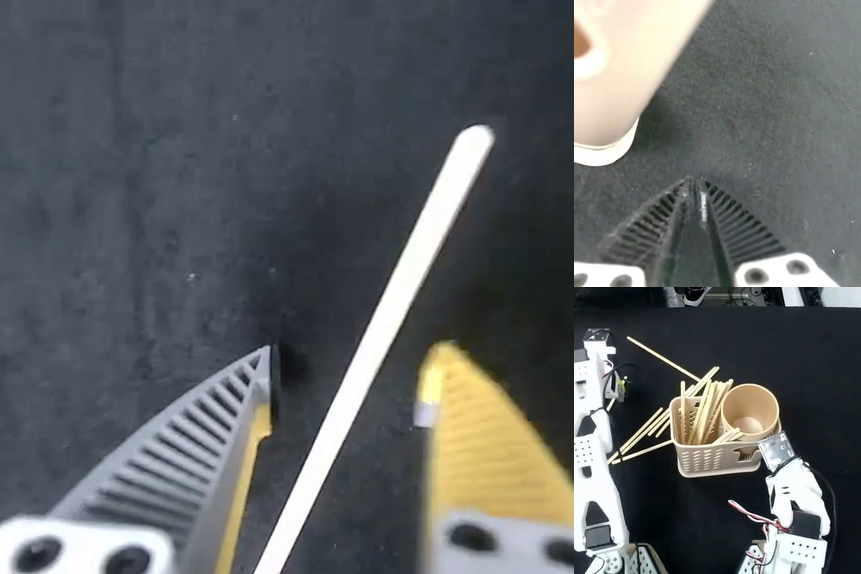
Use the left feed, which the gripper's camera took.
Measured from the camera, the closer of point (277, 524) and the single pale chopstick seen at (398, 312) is the single pale chopstick seen at (398, 312).
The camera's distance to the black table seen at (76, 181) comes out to 110mm.
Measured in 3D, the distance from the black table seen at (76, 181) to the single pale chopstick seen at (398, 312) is 71mm.
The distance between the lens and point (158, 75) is 100mm.
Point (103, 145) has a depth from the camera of 107mm.
